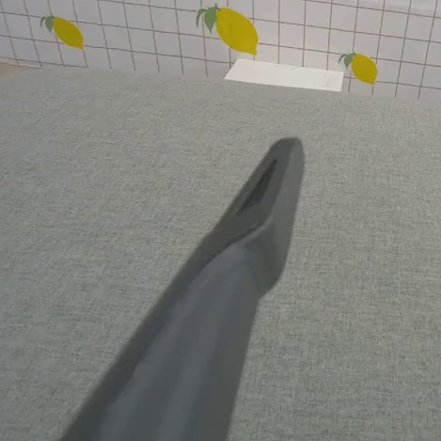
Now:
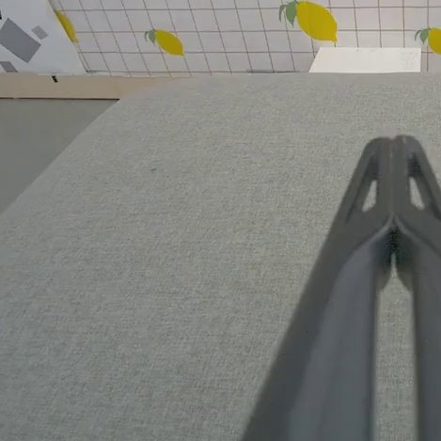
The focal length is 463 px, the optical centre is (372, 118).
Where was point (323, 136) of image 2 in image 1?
[207, 144]
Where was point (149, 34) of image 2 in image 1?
[45, 20]
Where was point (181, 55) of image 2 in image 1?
[80, 48]
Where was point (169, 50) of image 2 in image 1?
[67, 41]
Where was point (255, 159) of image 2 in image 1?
[120, 162]
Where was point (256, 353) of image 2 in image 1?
[62, 396]
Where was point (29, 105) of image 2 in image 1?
out of view
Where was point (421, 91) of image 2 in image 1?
[327, 109]
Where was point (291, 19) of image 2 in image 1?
[210, 25]
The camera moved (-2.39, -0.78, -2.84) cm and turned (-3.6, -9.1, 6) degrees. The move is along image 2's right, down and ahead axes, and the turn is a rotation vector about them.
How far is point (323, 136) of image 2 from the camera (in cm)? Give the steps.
In image 1: (207, 144)
Lens distortion: small
Corrected for the turn = (207, 144) rotated by (3.6, 9.1, -6) degrees = (288, 127)
Parallax in x = 288 - 323 = -35 px
Pixels from centre = 288 - 372 = -84 px
Depth = (focal length * move right - pixels from centre * move ahead) / parallax = (463 * (-2.39) - (-84) * (-2.84)) / (-35) = (-1106.57 - 238.56) / (-35) = -1345.13 / (-35) = 38.4 cm
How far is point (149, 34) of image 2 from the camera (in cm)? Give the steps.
In image 1: (45, 20)
Lens distortion: too large to triangulate
Estimated depth: about 103.3 cm
